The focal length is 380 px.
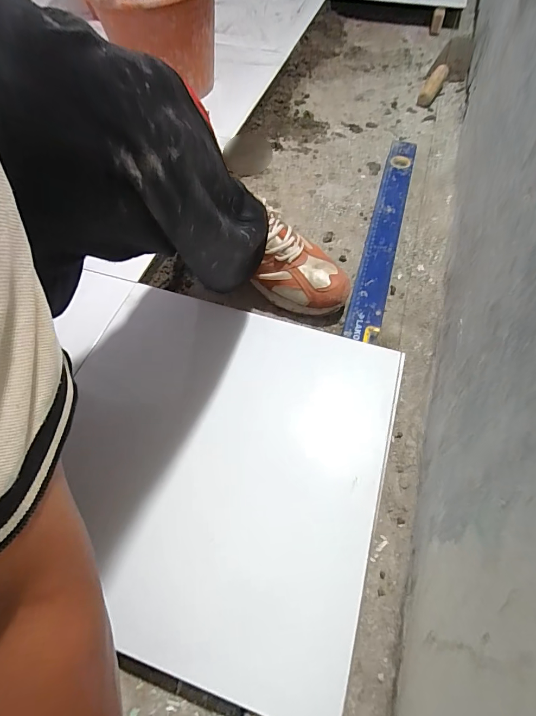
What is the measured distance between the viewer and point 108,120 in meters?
0.160

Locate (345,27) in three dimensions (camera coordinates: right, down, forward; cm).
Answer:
(24.3, -103.8, 120.5)

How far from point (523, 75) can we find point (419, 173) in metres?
0.319

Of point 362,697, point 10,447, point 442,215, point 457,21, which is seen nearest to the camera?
point 10,447

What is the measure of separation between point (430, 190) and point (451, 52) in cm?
58.9

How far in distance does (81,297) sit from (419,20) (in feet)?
4.504

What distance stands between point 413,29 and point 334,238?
1036 millimetres

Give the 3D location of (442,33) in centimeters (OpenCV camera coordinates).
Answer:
(55.2, -102.5, 121.2)

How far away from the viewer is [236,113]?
36.92 inches

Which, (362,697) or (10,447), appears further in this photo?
(362,697)

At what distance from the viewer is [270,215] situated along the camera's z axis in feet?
1.786

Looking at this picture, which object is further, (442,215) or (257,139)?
(257,139)

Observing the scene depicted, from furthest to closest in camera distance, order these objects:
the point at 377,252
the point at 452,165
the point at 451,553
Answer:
the point at 452,165 > the point at 377,252 > the point at 451,553

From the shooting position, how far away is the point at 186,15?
74.3 centimetres

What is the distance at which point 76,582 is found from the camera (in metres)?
0.200

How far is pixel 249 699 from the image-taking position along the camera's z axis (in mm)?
335

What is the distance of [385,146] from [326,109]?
8.48 inches

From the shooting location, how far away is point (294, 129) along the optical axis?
886 mm

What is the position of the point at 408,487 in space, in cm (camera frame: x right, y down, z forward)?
(16.3, 15.1, 44.6)

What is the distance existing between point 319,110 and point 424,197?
37.9cm

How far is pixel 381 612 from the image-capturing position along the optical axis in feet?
1.263

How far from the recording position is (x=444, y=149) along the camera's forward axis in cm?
81.9

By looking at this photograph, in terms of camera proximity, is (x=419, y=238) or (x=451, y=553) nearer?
(x=451, y=553)
